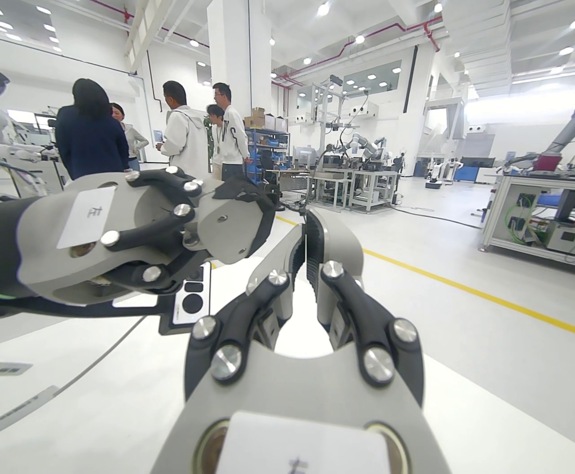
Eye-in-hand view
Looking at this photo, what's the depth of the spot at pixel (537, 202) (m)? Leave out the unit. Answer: 2.20
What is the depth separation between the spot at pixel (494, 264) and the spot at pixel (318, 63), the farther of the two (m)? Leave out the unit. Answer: 4.98
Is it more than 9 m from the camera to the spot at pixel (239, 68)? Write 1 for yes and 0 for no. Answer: 0
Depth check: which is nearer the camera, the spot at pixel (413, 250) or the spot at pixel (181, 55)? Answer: spot at pixel (413, 250)
